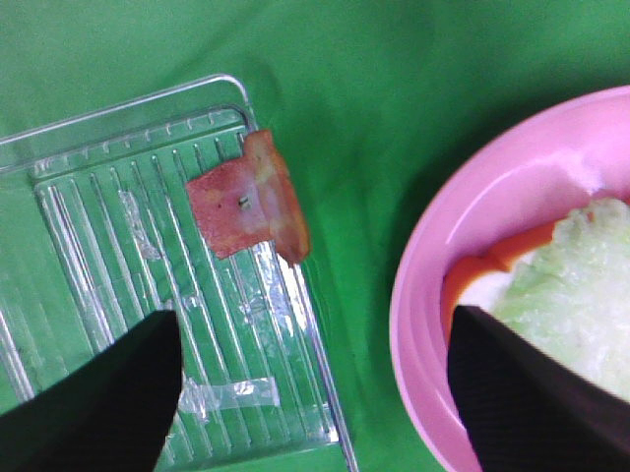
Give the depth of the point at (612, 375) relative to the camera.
Roughly 8.6 in from the viewpoint.
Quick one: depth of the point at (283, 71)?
Somewhere near 9.0 in.
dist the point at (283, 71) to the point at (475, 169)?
~3.9 in
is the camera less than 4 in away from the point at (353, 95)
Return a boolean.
false
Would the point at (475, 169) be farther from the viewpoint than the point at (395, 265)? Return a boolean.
false
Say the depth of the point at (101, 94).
It's roughly 9.3 in from the lens.
